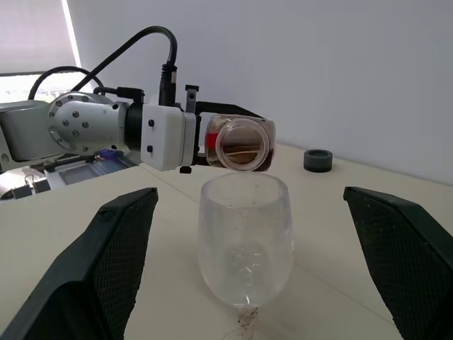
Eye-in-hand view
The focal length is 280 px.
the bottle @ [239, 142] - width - 5.5 centimeters
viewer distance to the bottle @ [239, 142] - 21.8 centimeters
